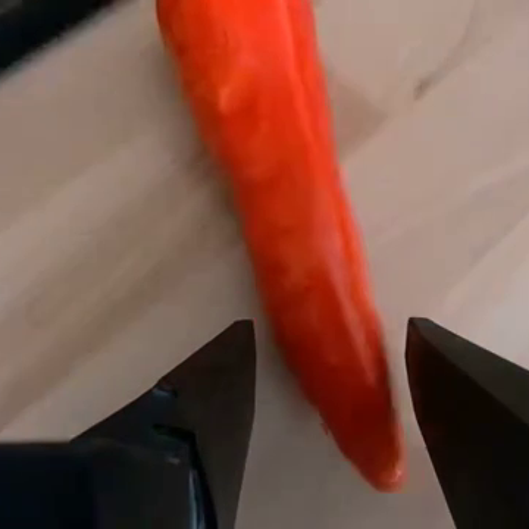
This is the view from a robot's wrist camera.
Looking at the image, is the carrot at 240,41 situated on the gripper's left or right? left
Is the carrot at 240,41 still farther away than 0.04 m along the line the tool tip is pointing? no
